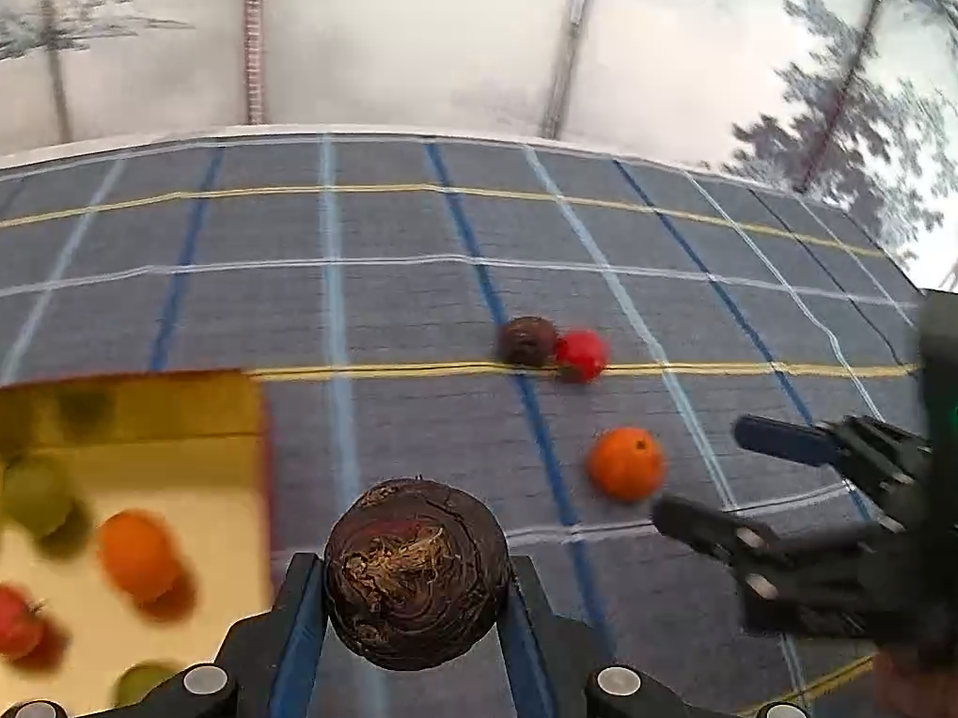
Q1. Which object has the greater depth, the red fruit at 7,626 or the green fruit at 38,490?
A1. the green fruit

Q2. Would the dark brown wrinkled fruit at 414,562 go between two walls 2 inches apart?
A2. yes

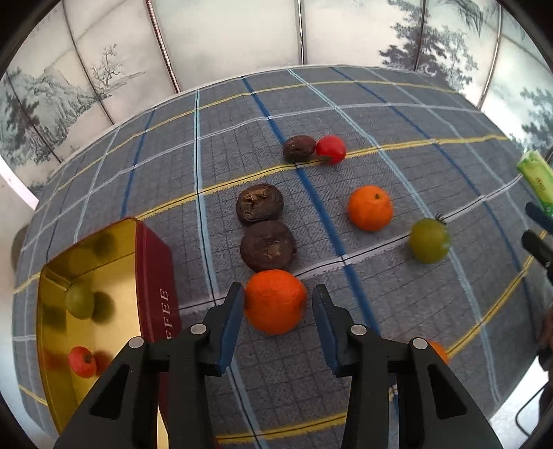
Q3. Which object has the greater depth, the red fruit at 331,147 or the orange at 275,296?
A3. the red fruit

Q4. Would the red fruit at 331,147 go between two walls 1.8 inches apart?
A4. yes

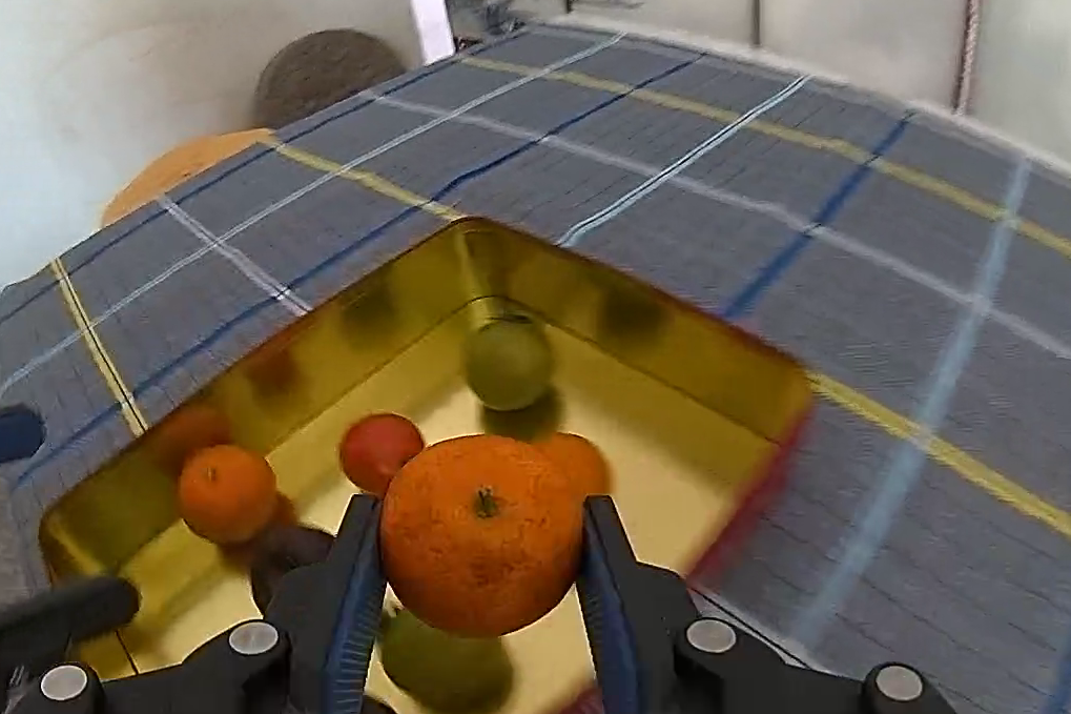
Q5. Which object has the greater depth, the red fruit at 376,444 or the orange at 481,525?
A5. the red fruit

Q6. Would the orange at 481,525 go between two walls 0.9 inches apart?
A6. no

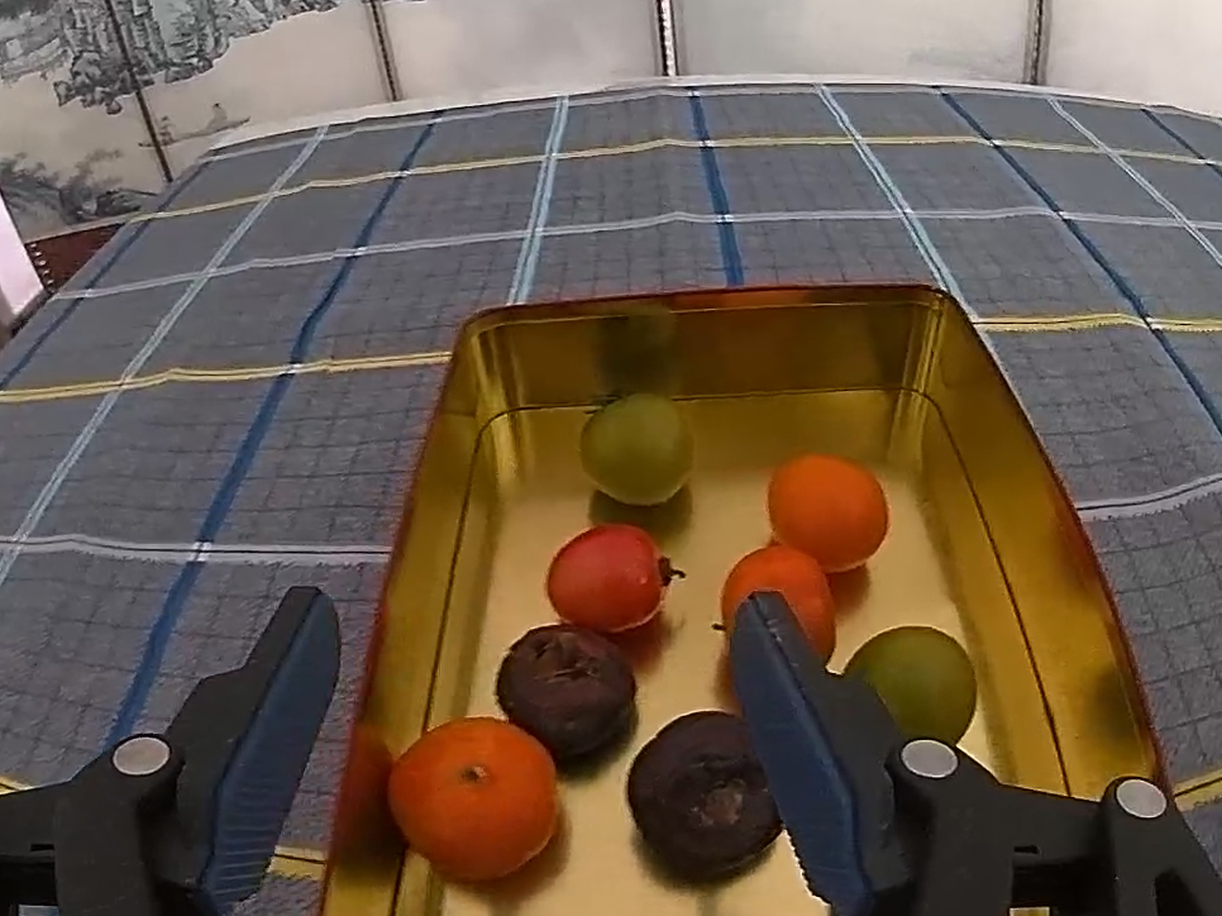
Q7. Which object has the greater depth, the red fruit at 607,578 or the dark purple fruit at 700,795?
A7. the red fruit

